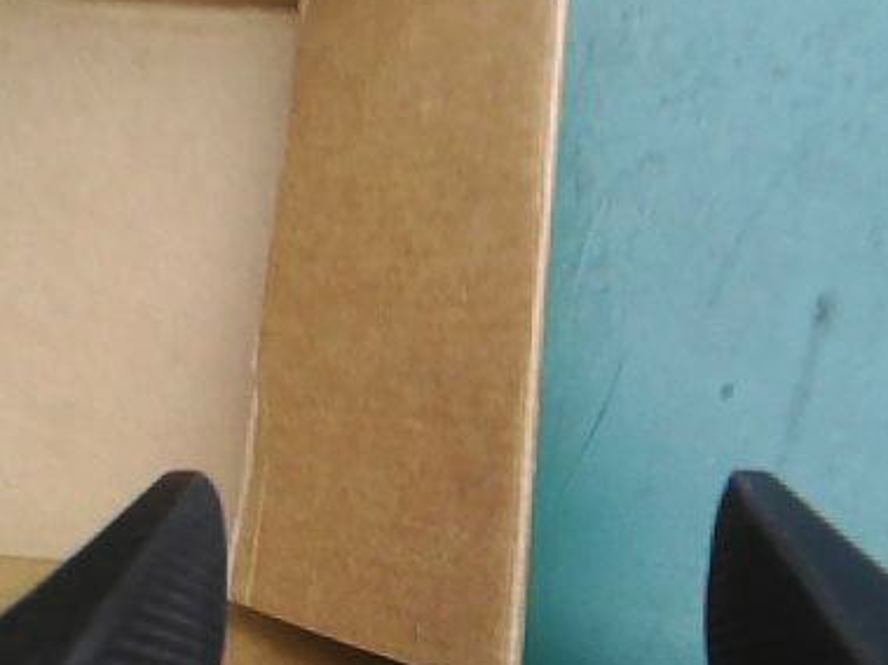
- Straight-line distance, gripper fingertips to the box near 130,118?
- about 0.262 metres
